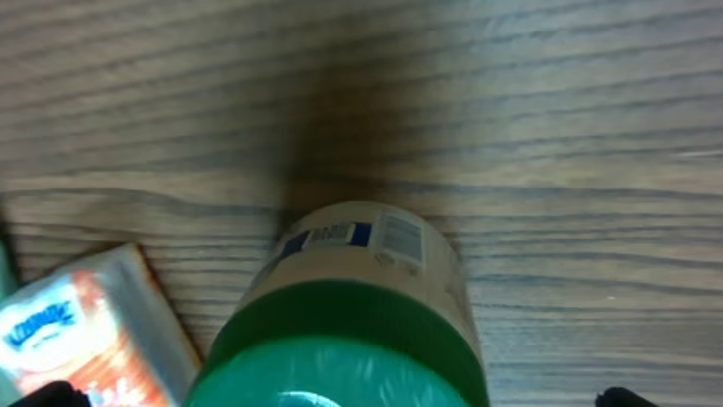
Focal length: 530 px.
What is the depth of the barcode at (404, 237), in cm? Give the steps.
Real span ~ 1.2 cm
Edge pixels: (381, 229), (422, 244)
Span in the image = sqrt((422 - 381)**2 + (244 - 229)**2) = 44 px
Depth = focal length * real span / span in the image = 530 * 1.2 / 44 = 14.5 cm
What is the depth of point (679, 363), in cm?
18.0
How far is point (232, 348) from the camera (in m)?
0.099
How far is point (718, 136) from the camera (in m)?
0.155
